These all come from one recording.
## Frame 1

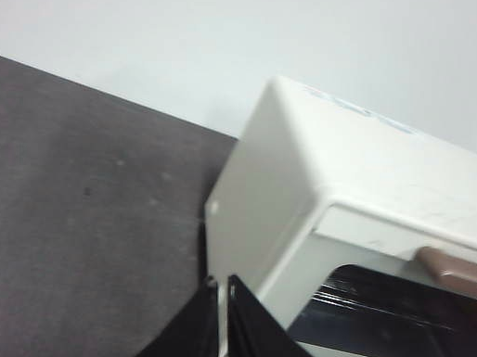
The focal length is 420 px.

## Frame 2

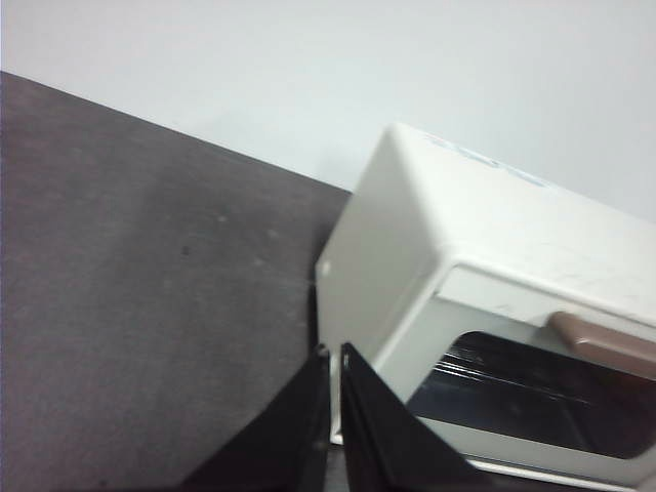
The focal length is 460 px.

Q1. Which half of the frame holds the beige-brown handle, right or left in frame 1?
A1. right

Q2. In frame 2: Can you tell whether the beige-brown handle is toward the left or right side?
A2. right

